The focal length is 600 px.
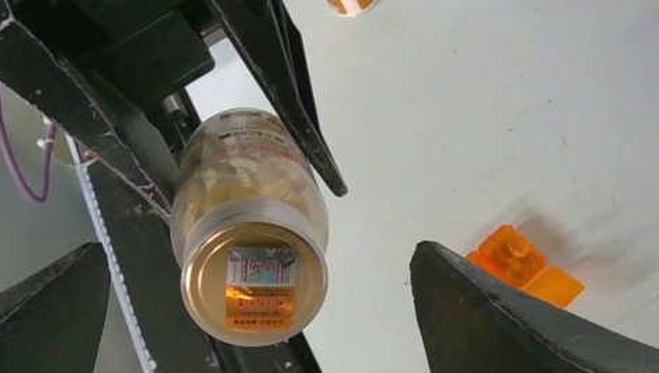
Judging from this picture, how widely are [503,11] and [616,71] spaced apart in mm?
100

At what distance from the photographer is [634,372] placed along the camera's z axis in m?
0.072

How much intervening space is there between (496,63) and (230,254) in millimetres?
393

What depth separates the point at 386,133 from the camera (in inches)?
19.85

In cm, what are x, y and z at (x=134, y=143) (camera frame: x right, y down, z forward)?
(-7.4, -1.6, 22.0)

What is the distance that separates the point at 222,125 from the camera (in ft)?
0.705

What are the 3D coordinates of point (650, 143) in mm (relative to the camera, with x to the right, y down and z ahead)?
(221, -30, 440)

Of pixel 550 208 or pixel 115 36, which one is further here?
pixel 550 208

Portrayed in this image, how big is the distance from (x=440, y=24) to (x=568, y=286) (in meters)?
0.248

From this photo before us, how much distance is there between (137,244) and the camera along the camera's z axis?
54.2cm

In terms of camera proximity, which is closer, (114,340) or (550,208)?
(550,208)

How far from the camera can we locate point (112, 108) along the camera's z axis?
8.49 inches

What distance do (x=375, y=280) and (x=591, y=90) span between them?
8.43 inches

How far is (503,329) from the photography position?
95 millimetres

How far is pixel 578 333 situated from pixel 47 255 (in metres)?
0.585

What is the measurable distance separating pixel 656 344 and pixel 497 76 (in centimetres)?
22.0

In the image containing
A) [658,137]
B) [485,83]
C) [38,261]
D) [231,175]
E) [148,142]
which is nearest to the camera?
[231,175]

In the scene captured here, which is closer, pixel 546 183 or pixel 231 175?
pixel 231 175

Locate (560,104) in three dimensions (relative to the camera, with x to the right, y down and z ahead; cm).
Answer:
(17.1, -6.2, 46.8)

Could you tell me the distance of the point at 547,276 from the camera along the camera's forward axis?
0.402 m

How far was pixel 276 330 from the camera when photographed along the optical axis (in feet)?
0.536

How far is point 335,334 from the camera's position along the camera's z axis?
46.6 cm

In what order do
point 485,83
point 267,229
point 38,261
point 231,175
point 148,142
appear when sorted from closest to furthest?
1. point 267,229
2. point 231,175
3. point 148,142
4. point 485,83
5. point 38,261
